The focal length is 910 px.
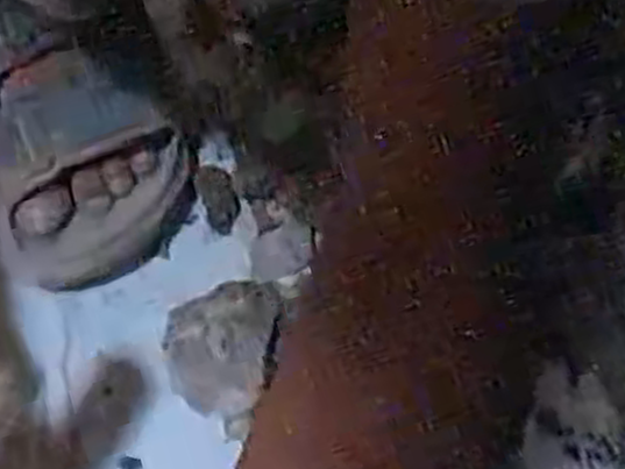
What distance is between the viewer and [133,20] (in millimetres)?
478

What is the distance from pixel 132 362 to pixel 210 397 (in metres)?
0.048

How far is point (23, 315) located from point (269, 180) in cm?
15.1

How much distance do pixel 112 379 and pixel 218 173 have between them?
0.427 feet

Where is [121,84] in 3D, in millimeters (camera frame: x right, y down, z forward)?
(-101, -80, 476)

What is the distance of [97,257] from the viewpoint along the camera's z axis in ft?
1.539

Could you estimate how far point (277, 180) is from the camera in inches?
19.92

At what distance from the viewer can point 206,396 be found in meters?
0.440

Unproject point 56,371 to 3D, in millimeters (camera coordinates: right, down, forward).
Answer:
(-130, 70, 456)

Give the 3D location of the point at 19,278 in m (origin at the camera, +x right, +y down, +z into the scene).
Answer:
(-0.154, 0.023, 0.468)

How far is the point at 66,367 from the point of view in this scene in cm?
45.9

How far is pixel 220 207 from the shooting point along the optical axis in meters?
0.503

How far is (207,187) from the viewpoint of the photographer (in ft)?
1.666

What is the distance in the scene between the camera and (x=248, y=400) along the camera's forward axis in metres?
0.436

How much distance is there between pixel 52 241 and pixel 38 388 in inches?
2.99

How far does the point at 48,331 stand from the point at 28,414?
1.73 inches

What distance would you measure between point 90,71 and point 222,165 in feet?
0.299

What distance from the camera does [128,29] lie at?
476 mm
